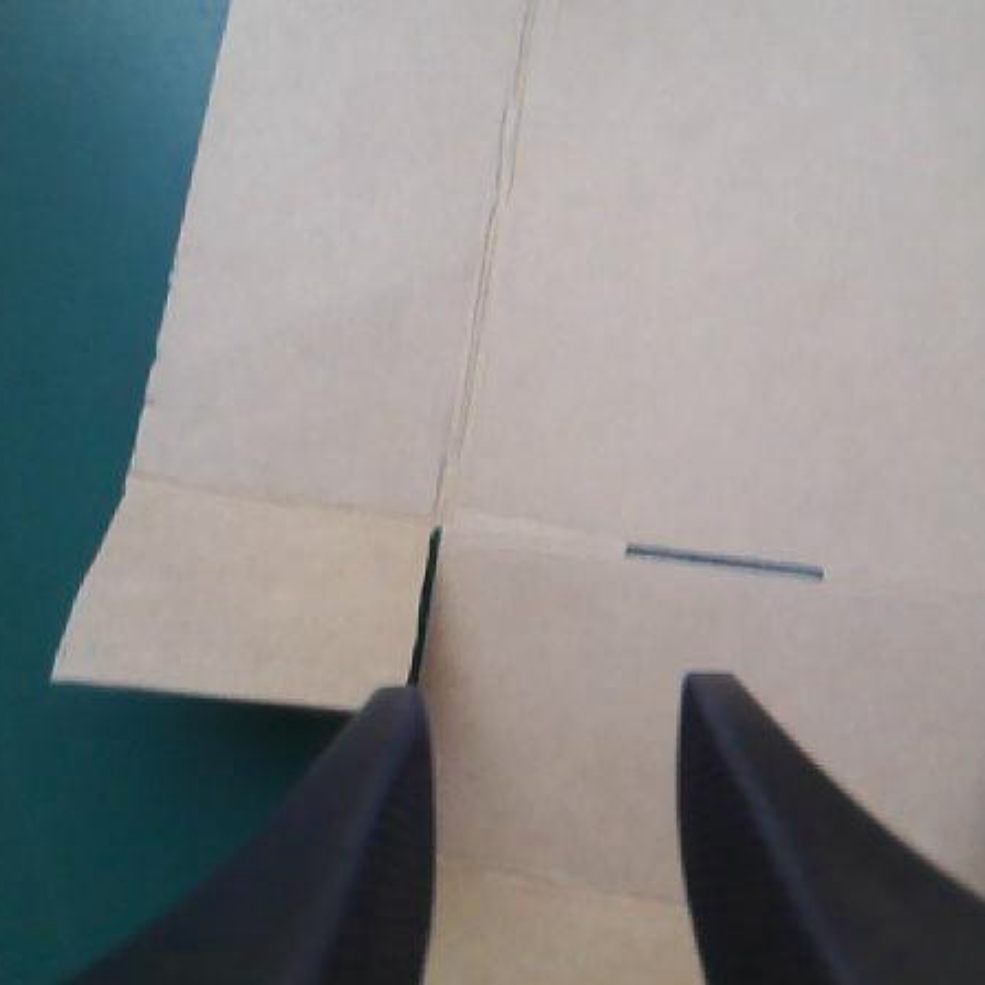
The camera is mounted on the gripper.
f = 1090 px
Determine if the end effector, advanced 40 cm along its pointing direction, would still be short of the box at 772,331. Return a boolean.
False
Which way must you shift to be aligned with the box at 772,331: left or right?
Right.
